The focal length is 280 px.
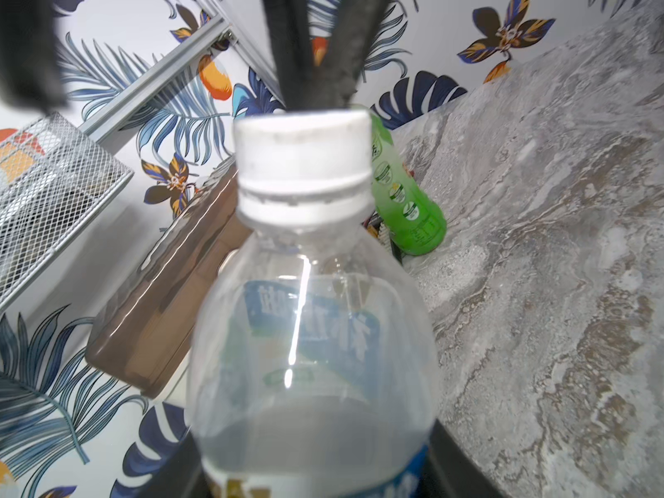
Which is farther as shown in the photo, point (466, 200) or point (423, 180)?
point (423, 180)

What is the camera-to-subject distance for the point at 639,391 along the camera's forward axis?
186mm

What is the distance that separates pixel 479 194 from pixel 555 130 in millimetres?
105

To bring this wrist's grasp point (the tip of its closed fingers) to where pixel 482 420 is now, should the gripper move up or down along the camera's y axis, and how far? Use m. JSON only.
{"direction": "down", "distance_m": 0.077}

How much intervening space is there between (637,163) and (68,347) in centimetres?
71.9

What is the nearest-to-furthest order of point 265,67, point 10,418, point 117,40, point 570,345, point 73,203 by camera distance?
point 570,345 < point 73,203 < point 10,418 < point 117,40 < point 265,67

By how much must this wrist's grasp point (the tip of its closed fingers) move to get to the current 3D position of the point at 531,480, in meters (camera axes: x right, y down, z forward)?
(0.132, 0.094, 0.096)

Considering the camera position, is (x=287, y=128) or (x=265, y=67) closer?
(x=287, y=128)

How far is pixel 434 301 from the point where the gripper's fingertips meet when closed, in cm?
24.2

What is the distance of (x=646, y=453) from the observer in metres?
0.172

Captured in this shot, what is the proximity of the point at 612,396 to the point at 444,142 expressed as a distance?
1.219 ft

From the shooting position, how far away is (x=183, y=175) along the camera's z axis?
0.554 m

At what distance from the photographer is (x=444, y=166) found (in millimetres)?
430

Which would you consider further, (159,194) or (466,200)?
(159,194)

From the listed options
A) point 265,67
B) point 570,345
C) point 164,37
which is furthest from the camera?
point 265,67

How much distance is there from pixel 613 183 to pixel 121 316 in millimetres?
496

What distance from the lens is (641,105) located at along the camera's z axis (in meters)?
0.286

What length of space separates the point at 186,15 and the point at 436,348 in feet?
2.541

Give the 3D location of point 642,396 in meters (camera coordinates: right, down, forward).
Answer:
(0.189, 0.084, 0.184)

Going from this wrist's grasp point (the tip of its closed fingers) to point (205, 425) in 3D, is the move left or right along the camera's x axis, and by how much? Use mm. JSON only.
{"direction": "left", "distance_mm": 22}

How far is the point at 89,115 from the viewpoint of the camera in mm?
451

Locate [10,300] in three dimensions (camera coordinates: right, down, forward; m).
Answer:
(-0.345, 0.052, 0.287)

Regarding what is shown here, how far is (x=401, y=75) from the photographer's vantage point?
0.596m

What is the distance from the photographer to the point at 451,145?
449 mm

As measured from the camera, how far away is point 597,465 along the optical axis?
7.10 inches

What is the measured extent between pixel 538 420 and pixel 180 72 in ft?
2.387

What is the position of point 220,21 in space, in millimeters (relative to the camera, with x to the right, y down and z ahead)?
(-261, -497, 615)
